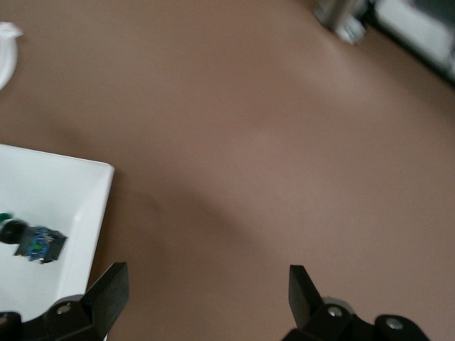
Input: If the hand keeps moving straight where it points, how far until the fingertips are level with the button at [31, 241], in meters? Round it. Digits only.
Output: 0.16
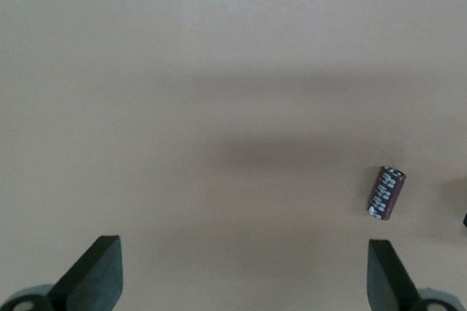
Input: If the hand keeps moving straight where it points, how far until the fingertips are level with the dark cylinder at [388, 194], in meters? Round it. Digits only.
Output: 0.34
